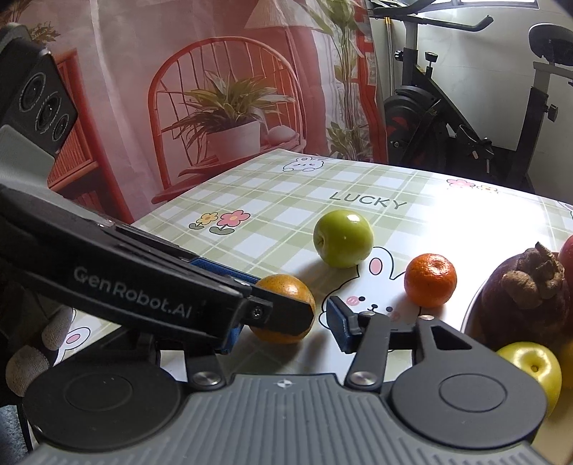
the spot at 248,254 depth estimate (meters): 0.25
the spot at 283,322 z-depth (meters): 0.13
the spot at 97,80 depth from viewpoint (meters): 0.41
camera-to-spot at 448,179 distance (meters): 0.31
